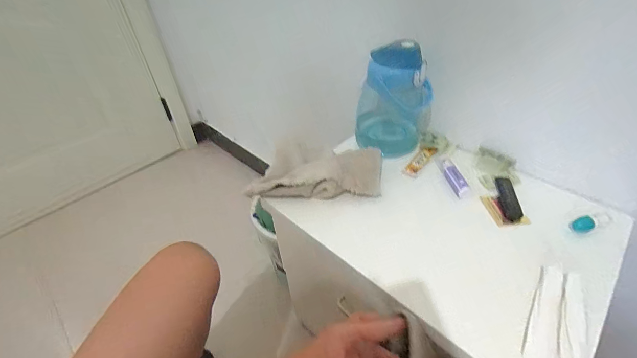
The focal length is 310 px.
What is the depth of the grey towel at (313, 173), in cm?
51.9
